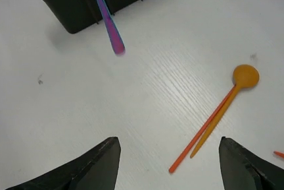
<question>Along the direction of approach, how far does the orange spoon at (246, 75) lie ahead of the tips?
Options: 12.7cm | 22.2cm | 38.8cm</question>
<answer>22.2cm</answer>
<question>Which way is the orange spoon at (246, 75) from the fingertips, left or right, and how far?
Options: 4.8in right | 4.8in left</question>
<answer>4.8in right</answer>
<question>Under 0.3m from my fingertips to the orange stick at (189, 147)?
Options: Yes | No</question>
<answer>Yes</answer>
